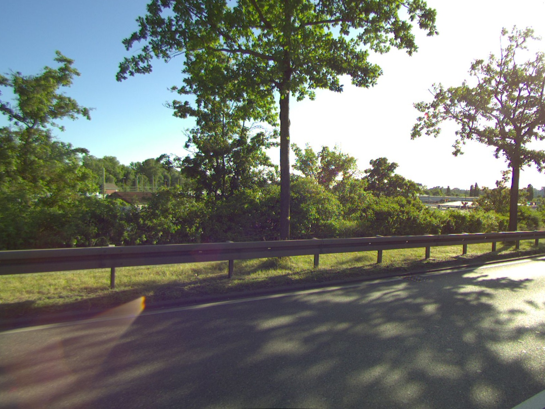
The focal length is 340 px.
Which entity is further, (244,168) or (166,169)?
(244,168)

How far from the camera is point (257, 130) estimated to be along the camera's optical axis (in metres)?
12.7

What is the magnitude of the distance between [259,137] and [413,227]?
808cm

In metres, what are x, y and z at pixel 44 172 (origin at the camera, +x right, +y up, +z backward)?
(-10.12, 1.36, -15.18)

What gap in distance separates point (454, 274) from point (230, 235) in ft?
20.1

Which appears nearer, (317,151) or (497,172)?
(317,151)

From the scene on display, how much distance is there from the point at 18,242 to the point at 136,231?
2.47 meters

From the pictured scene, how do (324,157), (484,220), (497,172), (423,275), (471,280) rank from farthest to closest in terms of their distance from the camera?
1. (497,172)
2. (484,220)
3. (324,157)
4. (423,275)
5. (471,280)

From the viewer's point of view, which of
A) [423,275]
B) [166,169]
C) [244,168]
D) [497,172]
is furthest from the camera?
[497,172]

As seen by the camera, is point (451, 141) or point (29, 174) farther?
point (451, 141)

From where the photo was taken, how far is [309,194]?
1262cm

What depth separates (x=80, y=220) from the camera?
874 centimetres

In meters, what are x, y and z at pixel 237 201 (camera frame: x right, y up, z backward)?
(-1.20, 0.10, -11.58)

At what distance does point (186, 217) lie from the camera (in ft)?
34.1

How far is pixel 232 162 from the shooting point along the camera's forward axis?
12.5 m

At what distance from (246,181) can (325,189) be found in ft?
12.5

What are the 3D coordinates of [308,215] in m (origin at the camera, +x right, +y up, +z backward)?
(1.25, -0.38, -11.68)

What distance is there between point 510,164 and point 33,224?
52.7 feet

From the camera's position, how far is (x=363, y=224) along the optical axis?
13.4 m

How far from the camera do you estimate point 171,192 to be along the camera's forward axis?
13.3m

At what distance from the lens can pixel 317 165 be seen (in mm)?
15510

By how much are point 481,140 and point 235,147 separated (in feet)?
34.0

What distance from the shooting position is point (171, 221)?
986 centimetres
